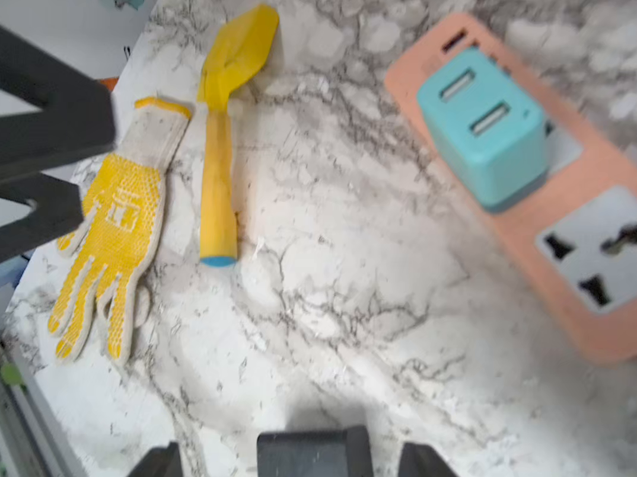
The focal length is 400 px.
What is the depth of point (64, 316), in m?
0.362
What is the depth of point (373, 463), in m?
0.196
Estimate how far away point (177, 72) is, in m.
0.372
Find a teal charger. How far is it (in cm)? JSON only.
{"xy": [483, 119], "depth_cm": 13.4}
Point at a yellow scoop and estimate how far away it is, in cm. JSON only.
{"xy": [238, 54], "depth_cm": 28.4}
